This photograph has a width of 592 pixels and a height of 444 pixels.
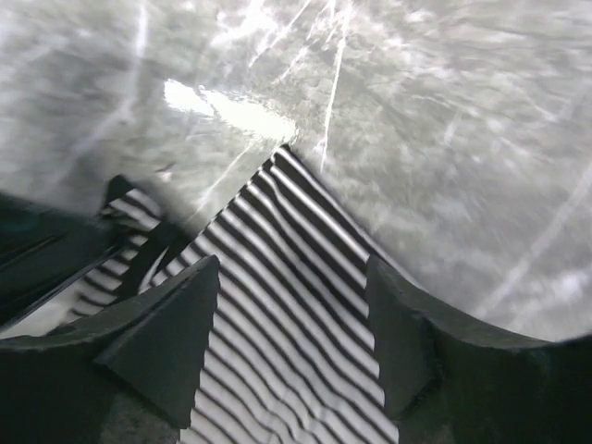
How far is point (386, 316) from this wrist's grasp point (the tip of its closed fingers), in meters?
0.049

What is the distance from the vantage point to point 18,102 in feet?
0.682

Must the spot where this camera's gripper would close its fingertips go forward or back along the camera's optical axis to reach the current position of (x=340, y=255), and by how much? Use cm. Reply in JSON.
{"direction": "forward", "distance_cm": 4.9}

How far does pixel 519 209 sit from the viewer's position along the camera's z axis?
0.193 m

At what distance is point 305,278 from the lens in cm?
20.2

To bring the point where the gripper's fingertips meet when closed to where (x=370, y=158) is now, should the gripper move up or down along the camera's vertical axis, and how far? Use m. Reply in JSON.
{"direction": "up", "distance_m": 0.052}

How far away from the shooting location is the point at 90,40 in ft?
0.650

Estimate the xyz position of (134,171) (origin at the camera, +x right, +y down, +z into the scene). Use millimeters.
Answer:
(-97, -28, 209)

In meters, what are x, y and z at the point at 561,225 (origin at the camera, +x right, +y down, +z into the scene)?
(0.138, 0.003, 0.193)

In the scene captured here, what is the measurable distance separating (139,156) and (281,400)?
0.540 feet

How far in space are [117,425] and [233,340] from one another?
14.0 cm

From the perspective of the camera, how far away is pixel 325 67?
0.623ft

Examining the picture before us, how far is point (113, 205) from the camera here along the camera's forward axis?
198mm

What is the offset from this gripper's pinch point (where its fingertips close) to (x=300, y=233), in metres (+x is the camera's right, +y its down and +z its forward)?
(0.004, -0.011, 0.050)

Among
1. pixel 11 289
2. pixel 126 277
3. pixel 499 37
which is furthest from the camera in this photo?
pixel 126 277

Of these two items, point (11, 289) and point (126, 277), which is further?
point (126, 277)

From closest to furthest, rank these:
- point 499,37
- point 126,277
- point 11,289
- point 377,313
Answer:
point 377,313 < point 11,289 < point 499,37 < point 126,277

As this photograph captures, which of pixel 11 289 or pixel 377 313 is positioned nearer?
pixel 377 313

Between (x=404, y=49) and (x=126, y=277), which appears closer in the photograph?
(x=404, y=49)

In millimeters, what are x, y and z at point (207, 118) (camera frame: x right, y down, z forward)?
(-53, -56, 200)

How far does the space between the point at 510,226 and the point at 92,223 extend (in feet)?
0.727

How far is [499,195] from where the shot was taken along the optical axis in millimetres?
193

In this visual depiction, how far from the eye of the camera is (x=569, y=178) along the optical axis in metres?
0.188

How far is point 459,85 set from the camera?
18.5 centimetres

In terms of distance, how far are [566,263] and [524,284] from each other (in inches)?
0.95

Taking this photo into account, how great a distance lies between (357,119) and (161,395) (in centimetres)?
15.5

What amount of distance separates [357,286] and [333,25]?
0.453 feet
